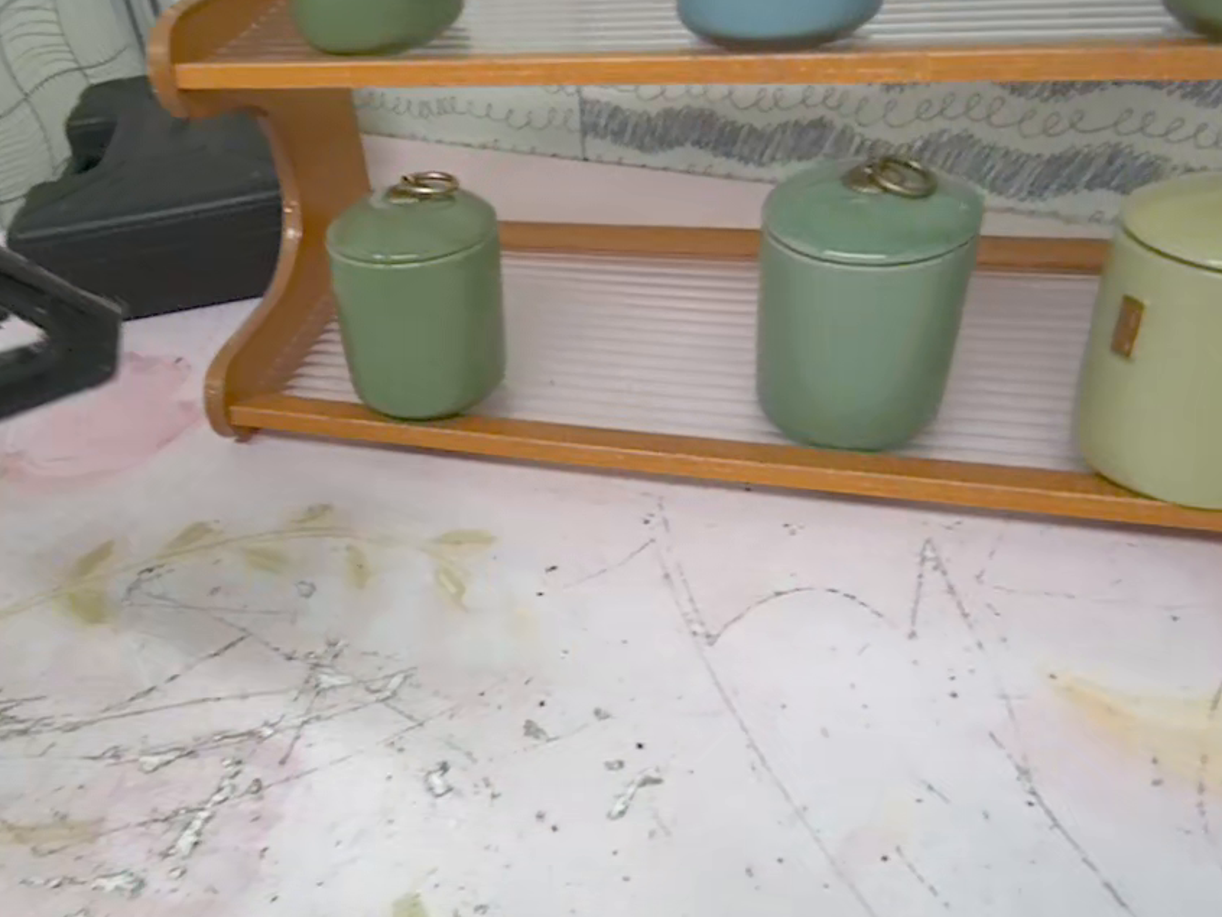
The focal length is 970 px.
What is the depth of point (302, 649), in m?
0.387
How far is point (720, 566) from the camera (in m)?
0.390
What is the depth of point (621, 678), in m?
0.358
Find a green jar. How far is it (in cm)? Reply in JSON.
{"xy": [865, 256], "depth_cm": 34.8}
